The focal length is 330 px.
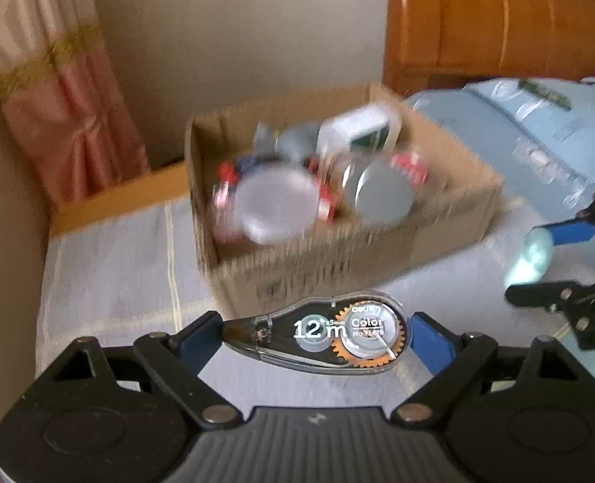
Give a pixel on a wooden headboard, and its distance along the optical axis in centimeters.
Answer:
[508, 14], 65.0 centimeters

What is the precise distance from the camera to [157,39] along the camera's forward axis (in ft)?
2.216

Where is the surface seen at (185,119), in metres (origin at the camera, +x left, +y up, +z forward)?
(0.322, 0.344, 0.864)

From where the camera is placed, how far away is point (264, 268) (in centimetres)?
20.7

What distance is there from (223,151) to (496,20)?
86.8cm

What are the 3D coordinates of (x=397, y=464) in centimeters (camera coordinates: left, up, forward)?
(-1.6, -3.8, 4.5)

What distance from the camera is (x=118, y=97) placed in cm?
58.8

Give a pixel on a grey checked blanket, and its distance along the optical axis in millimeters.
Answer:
[112,268], 297 millimeters

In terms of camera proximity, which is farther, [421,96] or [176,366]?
[421,96]

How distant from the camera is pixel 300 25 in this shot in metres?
0.756

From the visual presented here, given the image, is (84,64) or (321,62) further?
(321,62)

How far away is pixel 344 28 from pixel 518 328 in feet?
2.883

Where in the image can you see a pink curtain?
(49, 85)

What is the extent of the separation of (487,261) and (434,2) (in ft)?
2.330

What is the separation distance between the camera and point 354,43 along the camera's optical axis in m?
0.831

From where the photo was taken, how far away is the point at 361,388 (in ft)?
0.713

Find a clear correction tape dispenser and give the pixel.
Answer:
[320,331]

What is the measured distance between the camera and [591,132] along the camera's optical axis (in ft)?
1.761

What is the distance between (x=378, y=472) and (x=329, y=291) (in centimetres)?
20.8

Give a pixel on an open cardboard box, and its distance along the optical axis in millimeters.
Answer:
(334, 263), 229 millimeters

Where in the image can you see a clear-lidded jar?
[275, 206]

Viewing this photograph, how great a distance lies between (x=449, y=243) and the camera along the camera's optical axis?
27.0 cm

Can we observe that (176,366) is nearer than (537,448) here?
No
